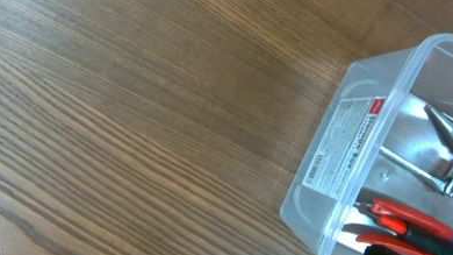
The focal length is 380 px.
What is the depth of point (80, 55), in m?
0.303
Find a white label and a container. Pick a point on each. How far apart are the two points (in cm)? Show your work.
White label: at (354, 115), depth ≈ 28.7 cm
Container: at (443, 73), depth ≈ 29.1 cm
Difference across the image ≈ 7.9 cm
Depth difference = 29.1 - 28.7 = 0.4 cm
Total distance = √(difference across the image² + depth difference²) = √(7.9² + 0.4²) = 7.9 cm
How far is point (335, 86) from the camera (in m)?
0.343
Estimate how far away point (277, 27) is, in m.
0.328
